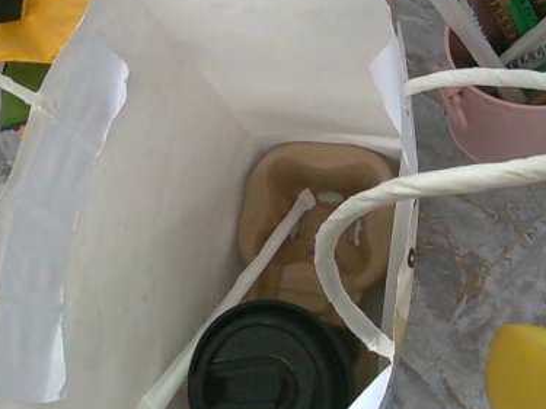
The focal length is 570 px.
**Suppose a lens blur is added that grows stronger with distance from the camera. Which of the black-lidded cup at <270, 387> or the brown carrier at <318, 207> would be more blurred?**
The brown carrier

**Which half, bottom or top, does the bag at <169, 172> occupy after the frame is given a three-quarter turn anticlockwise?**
Top

